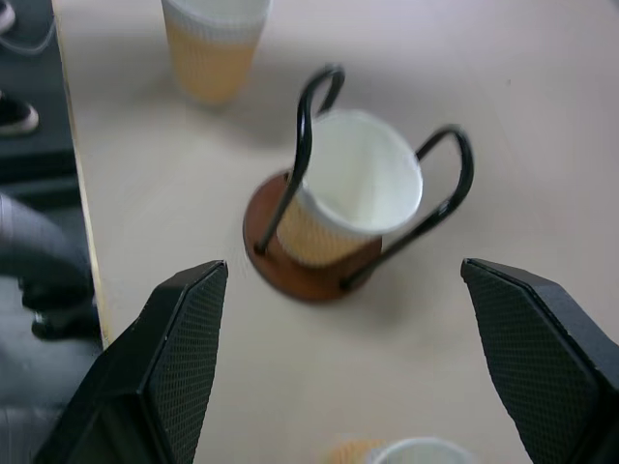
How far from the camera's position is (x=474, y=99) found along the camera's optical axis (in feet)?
1.338

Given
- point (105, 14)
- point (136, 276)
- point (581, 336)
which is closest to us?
point (581, 336)

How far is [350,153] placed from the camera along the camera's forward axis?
24.0 cm

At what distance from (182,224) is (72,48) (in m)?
0.167

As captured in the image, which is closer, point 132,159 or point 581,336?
point 581,336

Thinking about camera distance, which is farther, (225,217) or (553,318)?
(225,217)

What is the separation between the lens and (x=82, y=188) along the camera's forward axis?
0.252 meters

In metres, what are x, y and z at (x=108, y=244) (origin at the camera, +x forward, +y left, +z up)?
(0.243, 0.125, -0.008)

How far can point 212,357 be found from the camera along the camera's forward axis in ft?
0.298

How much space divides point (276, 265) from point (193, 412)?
0.615 ft

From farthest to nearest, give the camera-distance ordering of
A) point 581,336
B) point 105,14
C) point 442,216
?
1. point 105,14
2. point 442,216
3. point 581,336

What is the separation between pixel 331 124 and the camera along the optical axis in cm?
21.9

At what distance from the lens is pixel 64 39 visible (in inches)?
11.42

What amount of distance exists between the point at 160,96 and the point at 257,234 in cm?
13.7

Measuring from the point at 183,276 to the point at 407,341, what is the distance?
0.222 meters

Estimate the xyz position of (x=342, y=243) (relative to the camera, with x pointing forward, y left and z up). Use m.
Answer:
(0.216, -0.022, -0.006)

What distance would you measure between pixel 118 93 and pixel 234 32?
0.110 m

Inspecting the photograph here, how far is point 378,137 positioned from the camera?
0.229 meters

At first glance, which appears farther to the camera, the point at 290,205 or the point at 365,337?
the point at 365,337

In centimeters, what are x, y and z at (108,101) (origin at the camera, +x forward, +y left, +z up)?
(28.1, 14.5, 9.7)

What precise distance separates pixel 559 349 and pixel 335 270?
20.9cm

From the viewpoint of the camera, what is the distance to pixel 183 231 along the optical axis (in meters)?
0.259

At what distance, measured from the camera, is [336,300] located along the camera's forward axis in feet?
0.891
